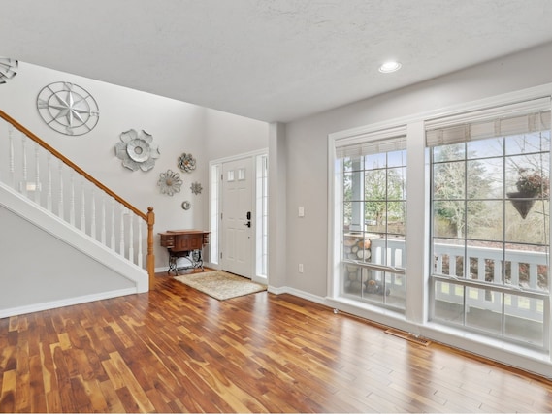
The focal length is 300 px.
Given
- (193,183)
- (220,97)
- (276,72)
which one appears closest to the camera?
(276,72)

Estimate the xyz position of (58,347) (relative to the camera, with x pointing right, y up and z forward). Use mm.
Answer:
(-1844, -1193, 2434)

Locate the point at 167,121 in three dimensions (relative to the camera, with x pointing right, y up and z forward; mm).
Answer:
(-2065, 1617, 5527)

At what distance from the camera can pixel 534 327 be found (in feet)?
7.80

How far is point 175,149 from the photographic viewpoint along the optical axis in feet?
18.4

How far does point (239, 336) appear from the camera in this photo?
272 cm

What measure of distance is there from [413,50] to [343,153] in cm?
139

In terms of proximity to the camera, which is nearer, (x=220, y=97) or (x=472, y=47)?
(x=472, y=47)

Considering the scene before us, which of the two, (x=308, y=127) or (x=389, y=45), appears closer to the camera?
(x=389, y=45)

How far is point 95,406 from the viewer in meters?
1.72

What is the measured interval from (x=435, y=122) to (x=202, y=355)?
113 inches

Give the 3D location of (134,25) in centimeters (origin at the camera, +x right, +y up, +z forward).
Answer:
(-92, 117, 188)

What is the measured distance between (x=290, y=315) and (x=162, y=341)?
137 cm

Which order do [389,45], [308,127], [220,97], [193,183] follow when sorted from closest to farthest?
[389,45] < [220,97] < [308,127] < [193,183]

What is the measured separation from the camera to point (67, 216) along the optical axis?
14.7ft

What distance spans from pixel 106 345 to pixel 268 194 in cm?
264

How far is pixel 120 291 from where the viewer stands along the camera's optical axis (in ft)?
12.8

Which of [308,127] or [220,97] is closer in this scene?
[220,97]

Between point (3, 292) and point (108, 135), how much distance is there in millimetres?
2808

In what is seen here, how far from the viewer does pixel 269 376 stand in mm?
2084

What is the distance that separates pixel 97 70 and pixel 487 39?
2.99m

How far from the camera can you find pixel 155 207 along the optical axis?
540cm

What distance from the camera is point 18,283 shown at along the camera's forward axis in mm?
3184
